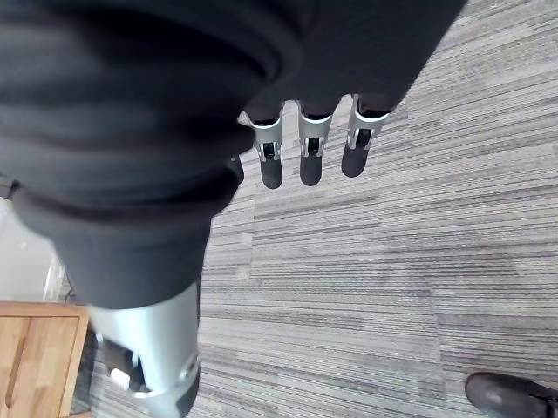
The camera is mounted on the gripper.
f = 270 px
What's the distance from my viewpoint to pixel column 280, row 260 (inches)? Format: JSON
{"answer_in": 28.6}
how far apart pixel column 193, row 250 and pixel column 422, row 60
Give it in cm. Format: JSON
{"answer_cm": 7.8}
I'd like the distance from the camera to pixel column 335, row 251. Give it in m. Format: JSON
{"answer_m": 0.653}
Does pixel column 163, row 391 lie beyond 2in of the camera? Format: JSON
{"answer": true}
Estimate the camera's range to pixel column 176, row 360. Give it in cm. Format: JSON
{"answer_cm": 8.5}
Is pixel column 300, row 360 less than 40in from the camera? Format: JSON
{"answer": true}
